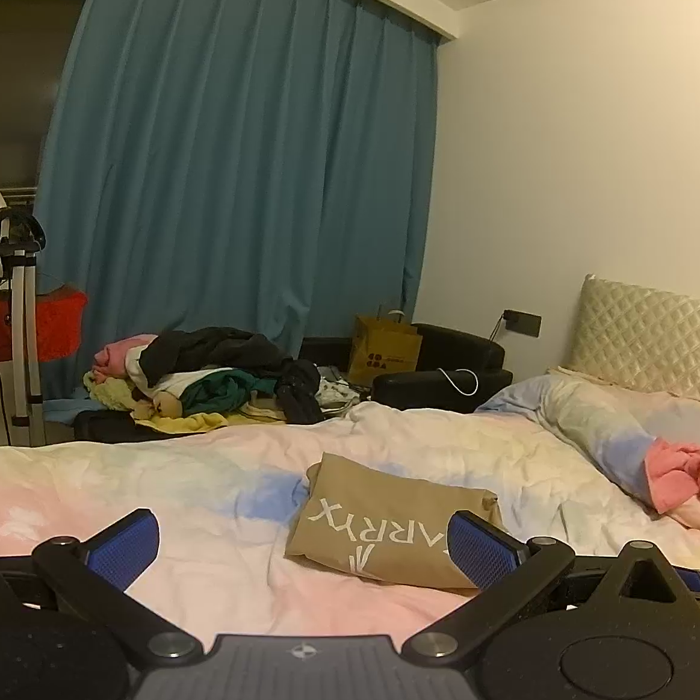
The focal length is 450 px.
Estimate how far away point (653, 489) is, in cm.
72.4
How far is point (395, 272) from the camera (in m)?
2.300
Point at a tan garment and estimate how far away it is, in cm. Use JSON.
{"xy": [379, 528], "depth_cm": 56.8}
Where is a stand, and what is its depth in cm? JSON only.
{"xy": [18, 338], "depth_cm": 104.9}
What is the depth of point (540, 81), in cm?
146.0
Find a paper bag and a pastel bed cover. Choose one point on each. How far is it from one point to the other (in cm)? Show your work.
Paper bag: pixel (385, 354), depth ≈ 202.5 cm
Pastel bed cover: pixel (60, 504), depth ≈ 57.7 cm
Difference across the image ≈ 82.0 cm
Depth difference = 202.5 - 57.7 = 144.8 cm
Distance = √(difference across the image² + depth difference²) = √(82.0² + 144.8²) = 166.4 cm
